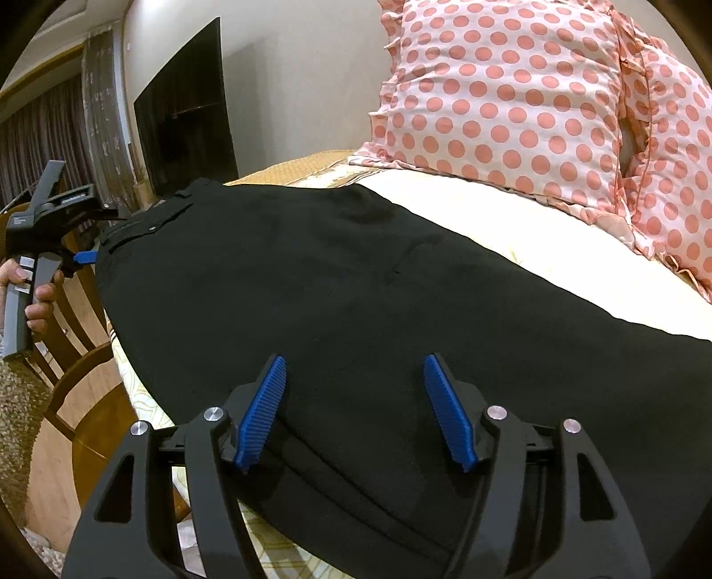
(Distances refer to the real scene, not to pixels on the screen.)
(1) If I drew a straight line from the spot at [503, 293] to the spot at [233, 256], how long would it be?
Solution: approx. 0.20 m
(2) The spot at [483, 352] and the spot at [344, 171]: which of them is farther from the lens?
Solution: the spot at [344, 171]
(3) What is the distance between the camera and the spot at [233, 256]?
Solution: approx. 0.21 m
